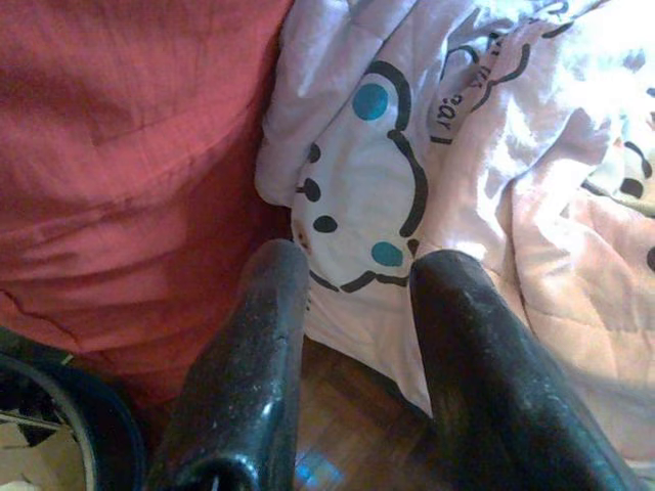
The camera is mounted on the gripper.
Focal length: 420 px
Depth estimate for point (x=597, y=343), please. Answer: roughly 261mm
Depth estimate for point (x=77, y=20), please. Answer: roughly 149mm
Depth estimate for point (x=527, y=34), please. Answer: roughly 255mm
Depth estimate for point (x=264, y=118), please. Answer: roughly 335mm
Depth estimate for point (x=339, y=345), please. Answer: roughly 405mm
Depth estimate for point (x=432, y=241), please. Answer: roughly 284mm
